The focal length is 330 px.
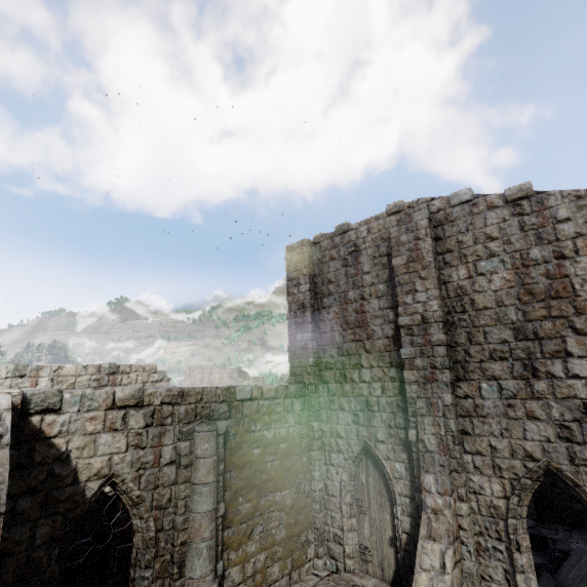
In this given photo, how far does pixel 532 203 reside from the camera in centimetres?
877

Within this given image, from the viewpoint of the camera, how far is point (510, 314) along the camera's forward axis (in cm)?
867

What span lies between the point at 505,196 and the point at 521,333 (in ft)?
12.6

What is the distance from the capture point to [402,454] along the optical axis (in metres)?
10.0

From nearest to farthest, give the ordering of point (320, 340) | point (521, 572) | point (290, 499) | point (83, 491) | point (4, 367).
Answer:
1. point (83, 491)
2. point (521, 572)
3. point (4, 367)
4. point (290, 499)
5. point (320, 340)

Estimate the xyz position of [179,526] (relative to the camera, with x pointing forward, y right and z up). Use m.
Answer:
(7.90, -2.73, -5.59)

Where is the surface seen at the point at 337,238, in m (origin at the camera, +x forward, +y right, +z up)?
(13.19, 1.77, 2.20)

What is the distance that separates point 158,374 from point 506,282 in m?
11.9

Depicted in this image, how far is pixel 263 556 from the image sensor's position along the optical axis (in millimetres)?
9712

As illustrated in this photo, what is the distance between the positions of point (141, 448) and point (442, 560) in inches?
300

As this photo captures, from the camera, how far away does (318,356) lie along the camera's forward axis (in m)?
12.9

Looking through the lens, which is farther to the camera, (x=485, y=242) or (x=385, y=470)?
(x=385, y=470)

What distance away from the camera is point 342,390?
11.9 meters

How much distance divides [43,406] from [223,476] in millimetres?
4776

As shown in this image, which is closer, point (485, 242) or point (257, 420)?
point (485, 242)

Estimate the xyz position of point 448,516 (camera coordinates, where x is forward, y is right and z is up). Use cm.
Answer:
(822, 391, -560)

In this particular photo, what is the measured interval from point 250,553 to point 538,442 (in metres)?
8.22

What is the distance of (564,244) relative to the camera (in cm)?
813

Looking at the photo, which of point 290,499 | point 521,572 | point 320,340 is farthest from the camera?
point 320,340

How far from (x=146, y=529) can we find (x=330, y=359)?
7440mm

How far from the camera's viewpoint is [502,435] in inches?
329

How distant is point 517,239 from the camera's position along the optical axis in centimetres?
885

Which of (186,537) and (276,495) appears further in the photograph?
(276,495)
